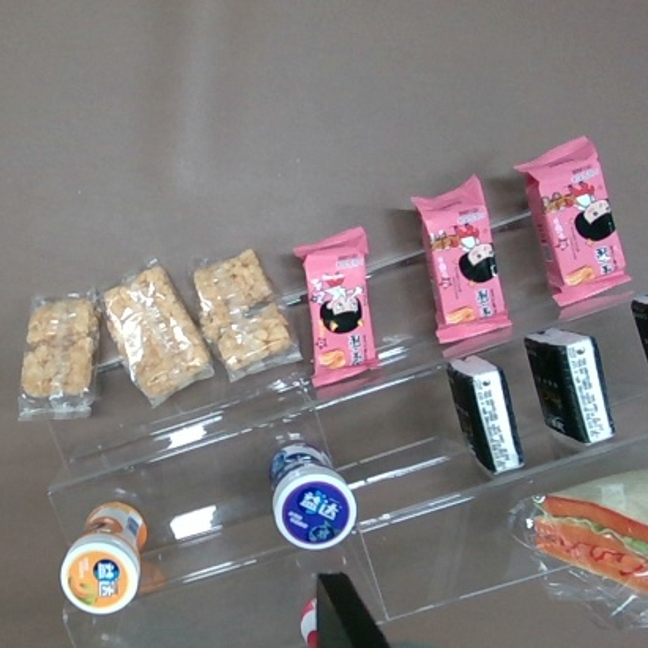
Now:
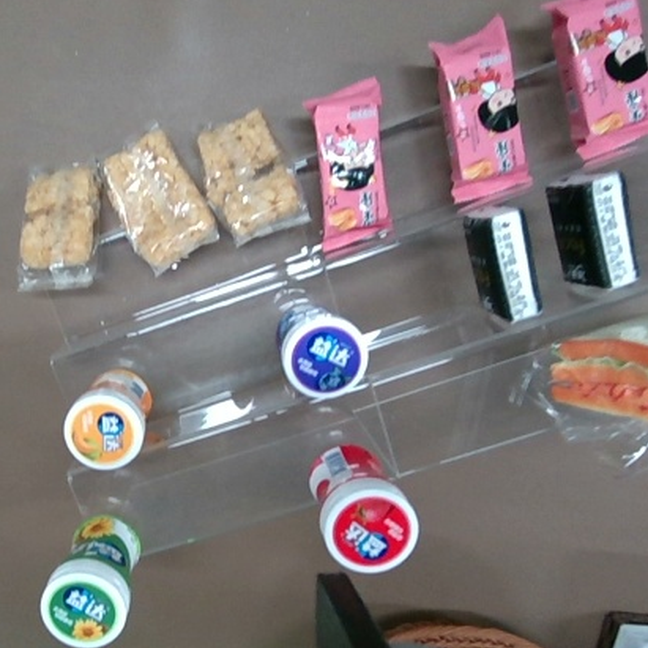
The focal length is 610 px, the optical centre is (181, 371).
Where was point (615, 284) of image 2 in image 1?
[592, 439]
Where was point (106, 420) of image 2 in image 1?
[102, 567]
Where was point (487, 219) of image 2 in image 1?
[469, 377]
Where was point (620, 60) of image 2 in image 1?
[589, 220]
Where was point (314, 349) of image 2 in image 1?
[304, 503]
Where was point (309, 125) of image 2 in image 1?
[300, 265]
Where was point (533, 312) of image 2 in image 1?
[515, 465]
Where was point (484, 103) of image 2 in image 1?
[465, 255]
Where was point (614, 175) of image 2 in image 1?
[586, 340]
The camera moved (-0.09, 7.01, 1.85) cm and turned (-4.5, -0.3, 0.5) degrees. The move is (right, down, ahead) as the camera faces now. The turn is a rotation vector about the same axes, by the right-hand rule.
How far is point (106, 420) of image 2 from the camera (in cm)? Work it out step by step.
Match in image 1: (102, 567)
Lens distortion: small
Without the rotation = (102, 567) rotated by (4.5, 0.3, -0.5) degrees = (108, 516)
Disparity in y = 516 - 420 = 96 px
Pixels from centre = 516 - 371 = 145 px
Depth = (focal length * move down - pixels from centre * move ahead) / disparity = (610 * 7.01 - 145 * 1.85) / 96 = (4276.1 - 268.25) / 96 = 4007.85 / 96 = 41.7 cm
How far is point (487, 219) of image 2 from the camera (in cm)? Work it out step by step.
Match in image 1: (469, 377)
Lens distortion: small
Without the rotation = (469, 377) rotated by (4.5, 0.3, -0.5) degrees = (473, 326)
Disparity in y = 326 - 219 = 107 px
Pixels from centre = 326 - 371 = -45 px
Depth = (focal length * move down - pixels from centre * move ahead) / disparity = (610 * 7.01 - (-45) * 1.85) / 107 = (4276.1 - (-83.25)) / 107 = 4359.35 / 107 = 40.7 cm
